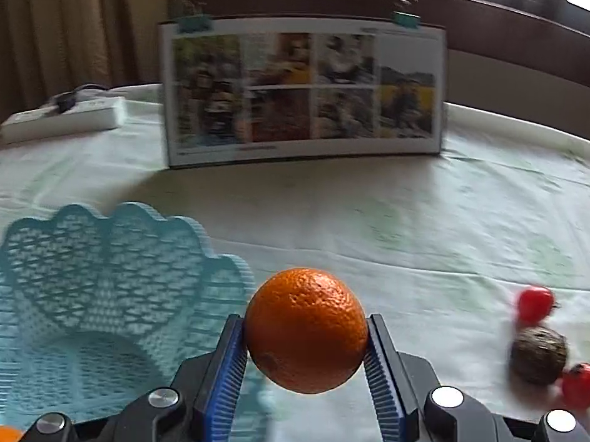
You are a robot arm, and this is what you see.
(1) In terms of depth, which comes first from the camera: the light blue lattice basket or the small orange fruit at pixel x=304, y=329? Answer in JSON.
Solution: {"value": "small orange fruit"}
(2) Range to the red tomato at pixel x=582, y=382? I need it in millimetres. Answer in JSON.
Solution: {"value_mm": 163}
(3) What is the direct line distance between the red tomato at pixel x=582, y=382 and the light blue lattice basket at pixel x=85, y=312? I need it in millimetres. Answer in JSON.
Solution: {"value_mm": 299}
(4) Find the depth of the dark brown wrinkled fruit at pixel x=537, y=349. I need it in millimetres. Answer in JSON.
Solution: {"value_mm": 186}
